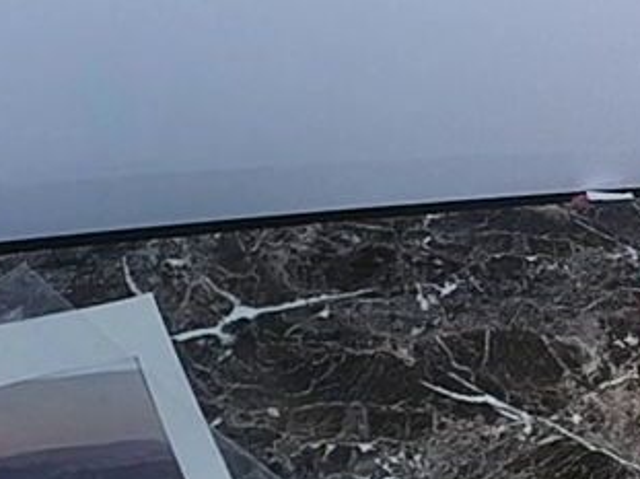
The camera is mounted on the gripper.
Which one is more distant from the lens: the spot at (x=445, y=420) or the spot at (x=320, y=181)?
The spot at (x=320, y=181).

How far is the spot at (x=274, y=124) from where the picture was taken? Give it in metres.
0.535 metres.

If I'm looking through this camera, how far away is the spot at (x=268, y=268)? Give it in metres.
0.522 metres.

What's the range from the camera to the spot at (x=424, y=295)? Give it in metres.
0.528 metres.

